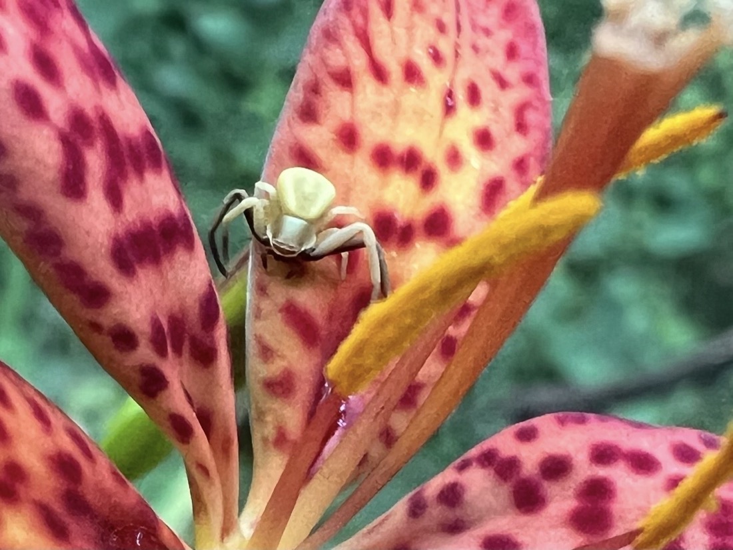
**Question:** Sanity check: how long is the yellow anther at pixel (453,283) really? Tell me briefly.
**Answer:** I'd guess 0.5 in.

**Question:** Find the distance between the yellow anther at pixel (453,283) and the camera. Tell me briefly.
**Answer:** 2.9 in or so.

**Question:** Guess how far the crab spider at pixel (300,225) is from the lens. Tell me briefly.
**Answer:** The crab spider at pixel (300,225) sits about 3.4 in away.

